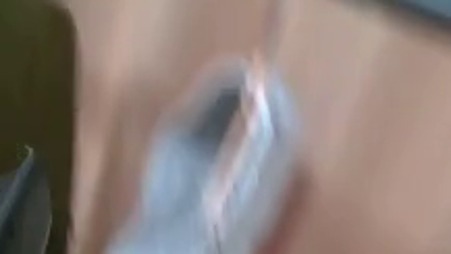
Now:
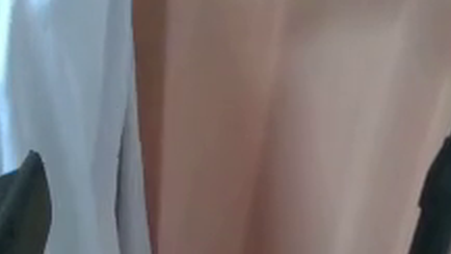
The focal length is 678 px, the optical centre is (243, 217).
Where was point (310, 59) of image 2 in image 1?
out of view
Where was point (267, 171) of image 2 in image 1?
out of view
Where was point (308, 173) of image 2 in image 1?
out of view
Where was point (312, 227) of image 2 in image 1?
out of view
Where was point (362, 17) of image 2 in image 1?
out of view
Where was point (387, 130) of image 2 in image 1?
out of view
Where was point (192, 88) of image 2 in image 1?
out of view
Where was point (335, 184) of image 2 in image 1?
out of view
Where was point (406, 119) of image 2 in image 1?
out of view
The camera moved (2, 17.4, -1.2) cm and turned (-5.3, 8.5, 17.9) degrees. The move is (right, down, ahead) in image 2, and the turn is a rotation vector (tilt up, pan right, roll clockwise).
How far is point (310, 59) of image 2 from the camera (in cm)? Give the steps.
Match in image 1: out of view, so can't triangulate
Estimated depth ≈ 68.5 cm
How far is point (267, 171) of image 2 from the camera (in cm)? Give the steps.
Match in image 1: out of view, so can't triangulate
Estimated depth ≈ 77.4 cm
